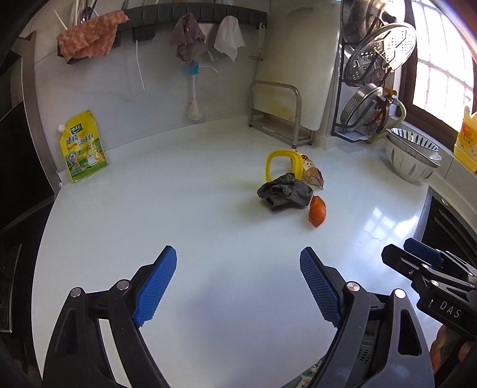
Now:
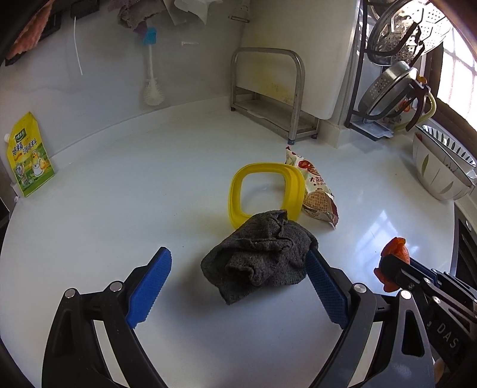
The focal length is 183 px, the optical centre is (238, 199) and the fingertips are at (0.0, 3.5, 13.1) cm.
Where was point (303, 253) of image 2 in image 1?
[304, 191]
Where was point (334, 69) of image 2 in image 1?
[320, 95]
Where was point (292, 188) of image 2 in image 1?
[296, 164]
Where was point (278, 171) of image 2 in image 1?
[288, 155]
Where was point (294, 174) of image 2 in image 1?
[297, 157]
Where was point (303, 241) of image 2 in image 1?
[304, 186]
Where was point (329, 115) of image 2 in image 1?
[318, 127]
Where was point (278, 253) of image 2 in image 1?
[292, 185]
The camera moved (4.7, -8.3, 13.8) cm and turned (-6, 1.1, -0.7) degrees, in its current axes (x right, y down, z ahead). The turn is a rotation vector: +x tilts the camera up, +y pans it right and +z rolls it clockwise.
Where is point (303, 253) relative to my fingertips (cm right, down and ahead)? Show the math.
Same point in image 1: (304, 191)
Lens distortion: small
With the camera's turn undone = (304, 191) rotated by (6, -1.1, 0.7) degrees = (301, 173)
Disparity in y = 173 - 253 = -80 px
Pixels from centre = 173 - 199 = -26 px
Depth = (focal length × move down - pixels from centre × move ahead) / disparity = (183 × (-8.3) - (-26) × 13.8) / (-80) = (-1518.9 - (-358.8)) / (-80) = -1160.1 / (-80) = 14.5 cm
Right of the camera ≈ 5.5 cm
Down from the camera ≈ 4.6 cm
Offset = (right, down, depth) - fingertips = (5.5, 4.6, 14.5) - (0.0, 3.5, 13.1) = (5.5, 1.1, 1.4) cm
Would the fingertips close on that exact spot? no
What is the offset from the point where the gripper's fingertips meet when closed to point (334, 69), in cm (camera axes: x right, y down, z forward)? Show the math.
Same point in image 1: (320, 95)
Lens distortion: too large to triangulate
Depth ≈ 18.5 cm
Right of the camera ≈ 13.6 cm
Down from the camera ≈ -18.6 cm
Offset = (right, down, depth) - fingertips = (13.6, -18.6, 18.5) - (0.0, 3.5, 13.1) = (13.6, -22.1, 5.4) cm
Would the fingertips close on that exact spot? no
